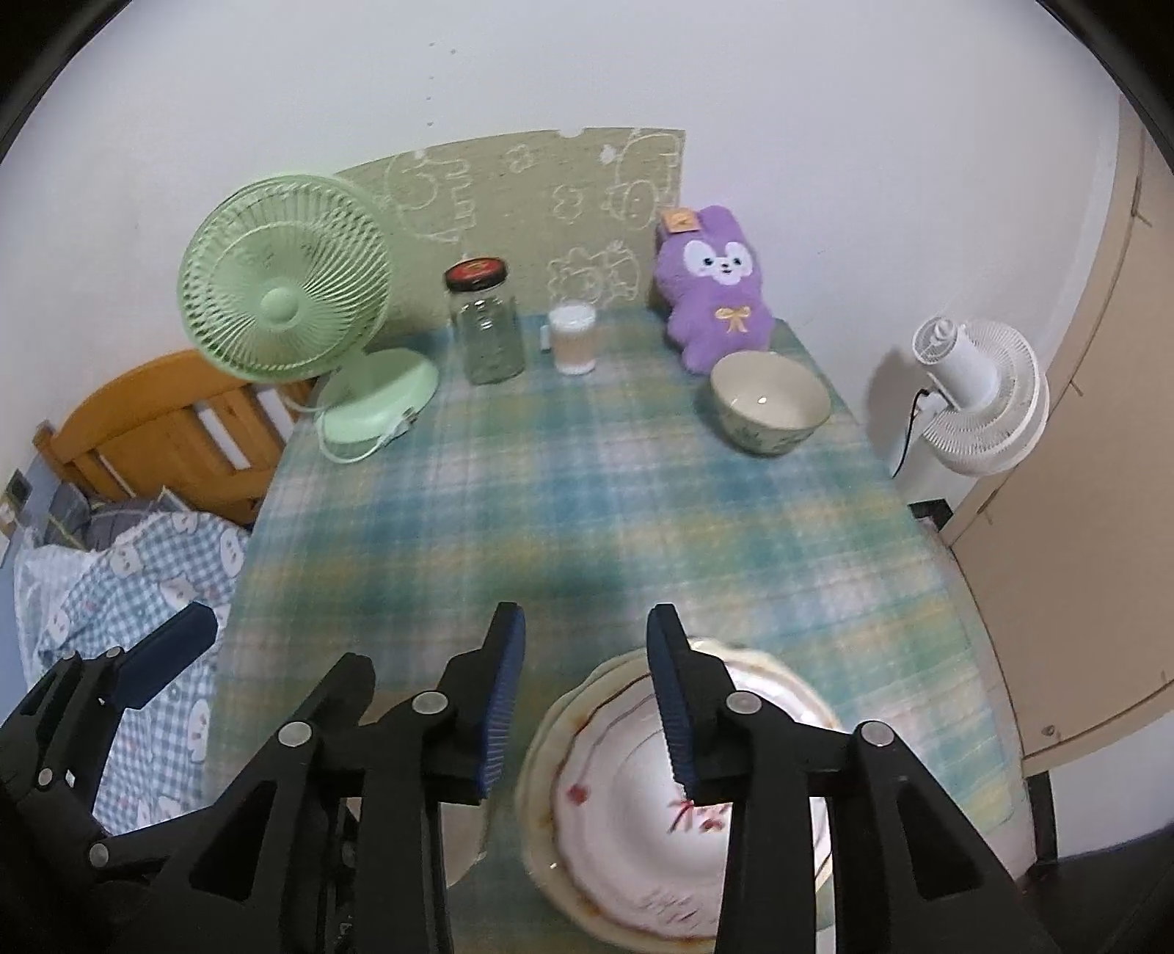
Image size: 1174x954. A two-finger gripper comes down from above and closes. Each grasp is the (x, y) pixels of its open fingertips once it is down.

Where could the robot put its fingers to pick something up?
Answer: [[540, 337], [605, 332]]

